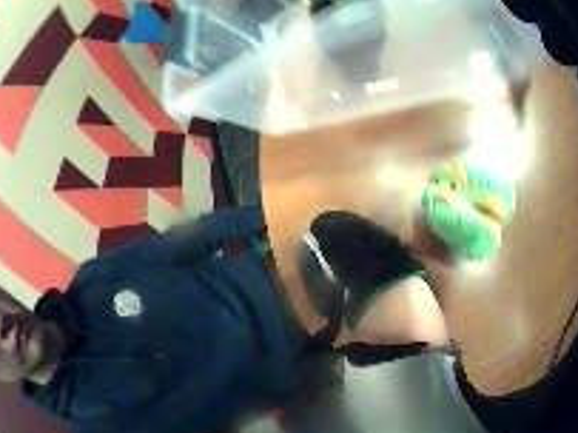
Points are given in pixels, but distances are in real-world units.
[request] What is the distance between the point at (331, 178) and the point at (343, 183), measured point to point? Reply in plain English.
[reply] Straight-line distance, the point at (331, 178) to the point at (343, 183): 1.7 cm.
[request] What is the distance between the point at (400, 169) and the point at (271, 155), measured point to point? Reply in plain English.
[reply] Straight-line distance, the point at (400, 169) to the point at (271, 155): 17.6 cm.
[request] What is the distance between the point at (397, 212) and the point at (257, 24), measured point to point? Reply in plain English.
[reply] Straight-line distance, the point at (397, 212) to the point at (257, 24): 38.5 cm.
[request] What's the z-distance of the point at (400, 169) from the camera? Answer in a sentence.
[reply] The depth of the point at (400, 169) is 24.0 cm.
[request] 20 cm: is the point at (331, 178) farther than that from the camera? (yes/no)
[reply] Yes
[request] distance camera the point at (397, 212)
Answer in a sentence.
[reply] The point at (397, 212) has a depth from the camera of 24.4 cm.
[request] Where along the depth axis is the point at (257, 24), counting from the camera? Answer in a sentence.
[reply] From the viewpoint of this photo, the point at (257, 24) is 30.7 cm away.
